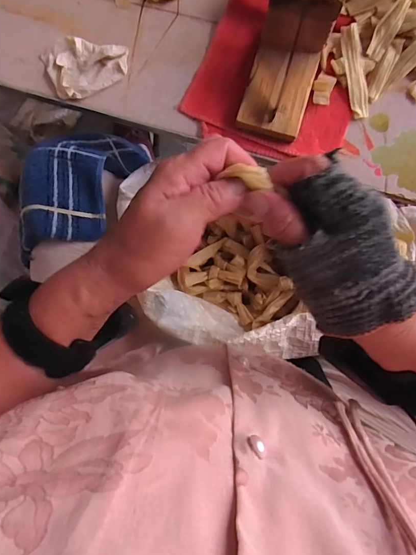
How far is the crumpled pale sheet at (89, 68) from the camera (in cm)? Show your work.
Endpoints: (40, 59), (128, 59)
True span ~ 8.9 cm
Span in the image = 128 - 40 = 88 px
Focal length ~ 360 px
Distance = focal length * true span / span in the image = 360 * 8.9 / 88 = 36.4 cm
